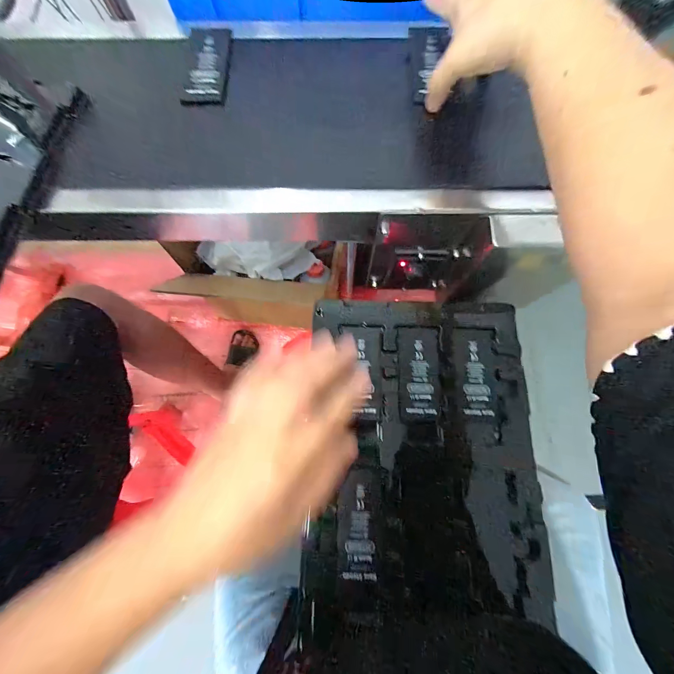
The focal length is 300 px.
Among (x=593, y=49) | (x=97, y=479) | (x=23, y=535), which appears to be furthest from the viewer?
(x=97, y=479)

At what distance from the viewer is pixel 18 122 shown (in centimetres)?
38.0

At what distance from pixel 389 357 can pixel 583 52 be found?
254 mm

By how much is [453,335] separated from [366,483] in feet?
0.598

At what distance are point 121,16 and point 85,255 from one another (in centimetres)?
72.9

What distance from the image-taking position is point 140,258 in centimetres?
111.8

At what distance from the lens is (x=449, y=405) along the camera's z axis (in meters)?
0.310

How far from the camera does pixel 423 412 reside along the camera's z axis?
30.9 centimetres

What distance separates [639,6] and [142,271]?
1.360 metres

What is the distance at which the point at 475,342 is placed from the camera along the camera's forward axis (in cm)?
32.8

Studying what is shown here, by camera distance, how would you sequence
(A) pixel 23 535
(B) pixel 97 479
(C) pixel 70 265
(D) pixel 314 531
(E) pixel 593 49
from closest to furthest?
(E) pixel 593 49
(D) pixel 314 531
(A) pixel 23 535
(B) pixel 97 479
(C) pixel 70 265

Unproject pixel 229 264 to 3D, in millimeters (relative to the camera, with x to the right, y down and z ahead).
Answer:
(-266, -180, 733)

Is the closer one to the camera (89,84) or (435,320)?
(435,320)

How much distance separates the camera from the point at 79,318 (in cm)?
53.3

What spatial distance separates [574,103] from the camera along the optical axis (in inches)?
6.86

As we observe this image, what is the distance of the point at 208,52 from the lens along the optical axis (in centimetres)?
30.8

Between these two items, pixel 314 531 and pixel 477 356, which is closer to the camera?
pixel 314 531

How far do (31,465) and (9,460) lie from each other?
0.037 m

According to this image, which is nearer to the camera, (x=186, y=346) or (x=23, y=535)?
(x=23, y=535)

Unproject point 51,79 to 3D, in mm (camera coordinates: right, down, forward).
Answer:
(-376, -339, 391)

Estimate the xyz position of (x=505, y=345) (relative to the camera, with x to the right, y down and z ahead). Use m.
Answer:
(0.184, 0.009, 0.325)

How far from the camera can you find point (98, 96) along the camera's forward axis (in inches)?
17.59

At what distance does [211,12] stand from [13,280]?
3.156ft
